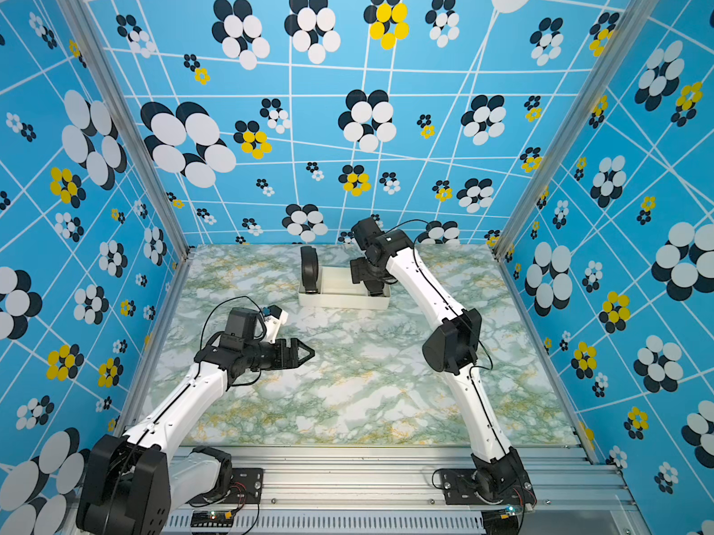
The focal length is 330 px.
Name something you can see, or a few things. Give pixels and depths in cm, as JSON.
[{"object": "long black leather belt", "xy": [310, 260], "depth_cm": 97.0}]
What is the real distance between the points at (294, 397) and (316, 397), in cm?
5.9
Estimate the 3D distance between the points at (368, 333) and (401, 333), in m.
0.10
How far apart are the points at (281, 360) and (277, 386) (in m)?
0.23
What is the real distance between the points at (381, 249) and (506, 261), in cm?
76.8
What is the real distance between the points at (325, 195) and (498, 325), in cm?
68.4
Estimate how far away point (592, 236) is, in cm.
85.0
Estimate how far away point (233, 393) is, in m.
0.90
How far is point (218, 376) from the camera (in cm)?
56.6
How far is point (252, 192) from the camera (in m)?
1.08
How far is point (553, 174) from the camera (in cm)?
98.2
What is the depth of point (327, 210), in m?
1.15
